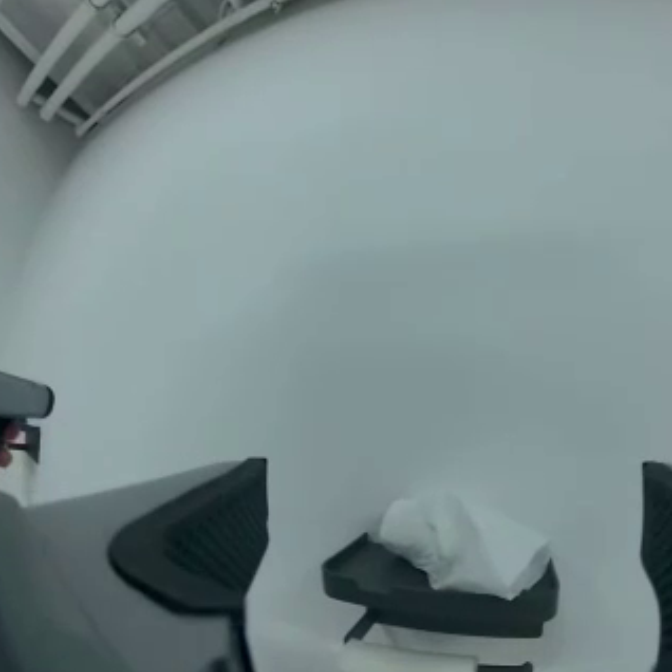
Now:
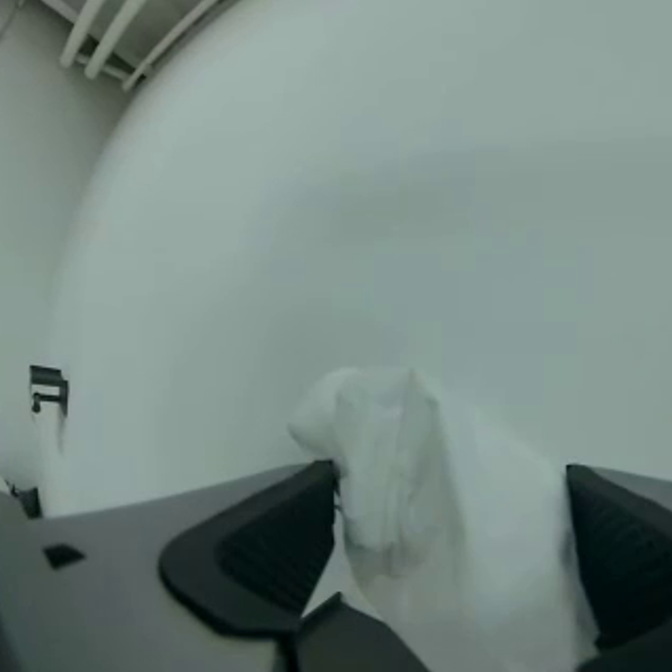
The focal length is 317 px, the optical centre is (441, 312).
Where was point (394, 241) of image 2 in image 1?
[381, 287]
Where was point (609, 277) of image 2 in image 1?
[516, 300]
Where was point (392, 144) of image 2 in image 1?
[371, 219]
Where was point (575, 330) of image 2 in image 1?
[499, 331]
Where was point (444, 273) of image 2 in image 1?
[417, 305]
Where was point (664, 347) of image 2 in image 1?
[551, 335]
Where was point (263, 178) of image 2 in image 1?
[263, 239]
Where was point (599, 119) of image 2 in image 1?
[508, 203]
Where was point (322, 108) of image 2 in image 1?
[309, 185]
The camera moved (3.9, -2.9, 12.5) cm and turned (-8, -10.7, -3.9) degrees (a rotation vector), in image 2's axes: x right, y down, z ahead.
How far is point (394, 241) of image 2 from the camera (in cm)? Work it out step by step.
Match in image 1: (381, 287)
Lens distortion: small
Corrected for the turn = (381, 287) rotated by (8, 10.7, 3.9) degrees = (444, 240)
Parallax in x = 444 − 394 = 50 px
Pixels from centre = 444 − 441 = 3 px
Depth = (focal length × move right − pixels from centre × move ahead) / parallax = (317 × 3.9 − 3 × 12.5) / 50 = (1236.3 − 37.5) / 50 = 1198.8 / 50 = 24.0 cm
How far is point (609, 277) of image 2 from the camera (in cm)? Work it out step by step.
Match in image 1: (516, 300)
Lens distortion: too large to triangulate
Depth by eye ≈ 17.9 cm
